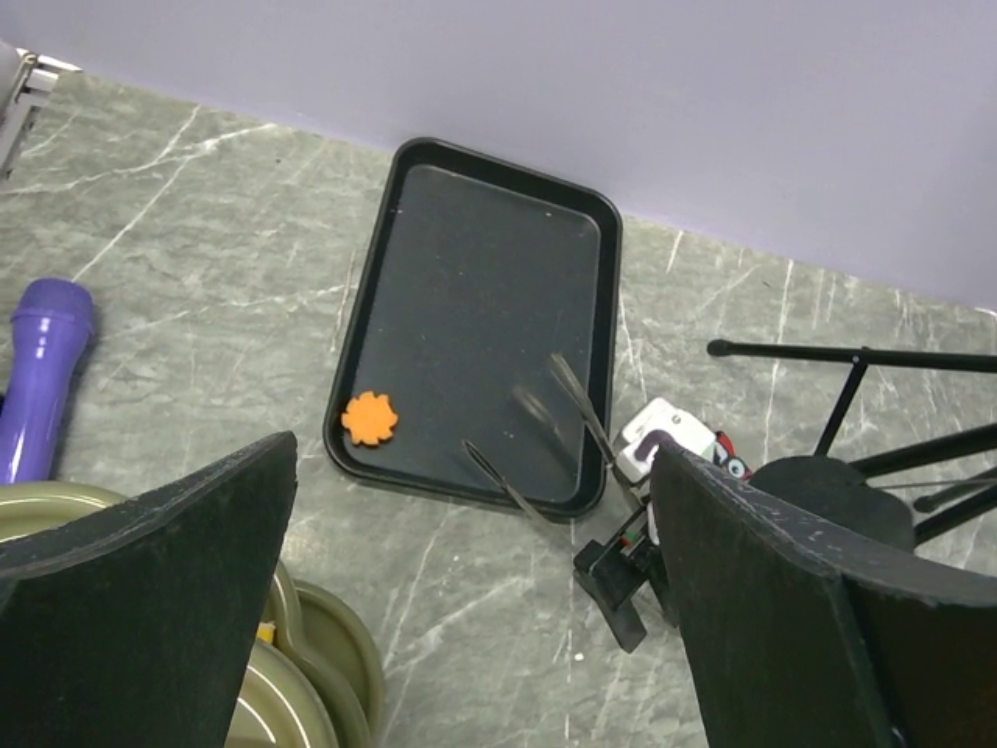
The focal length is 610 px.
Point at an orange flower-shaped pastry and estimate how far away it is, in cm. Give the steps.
Location: (373, 418)
Edges: (358, 396), (382, 443)
Size in pixels = sqrt((382 - 358)^2 + (443 - 396)^2) = 53 px
True size: about 4.4 cm
Depth = focal length * true size / size in pixels = 610 * 4.4 / 53 = 50.6 cm
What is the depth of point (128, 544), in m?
0.082
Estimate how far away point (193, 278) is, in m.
0.508
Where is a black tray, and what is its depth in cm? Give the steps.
Location: (491, 264)
Edges: (354, 299), (612, 364)
Size in pixels = sqrt((612 - 354)^2 + (364 - 299)^2) = 266 px
True size: about 24.8 cm
Depth = focal length * true size / size in pixels = 610 * 24.8 / 266 = 56.9 cm
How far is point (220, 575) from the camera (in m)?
0.110
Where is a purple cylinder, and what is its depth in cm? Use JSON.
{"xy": [41, 374], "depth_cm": 41.8}
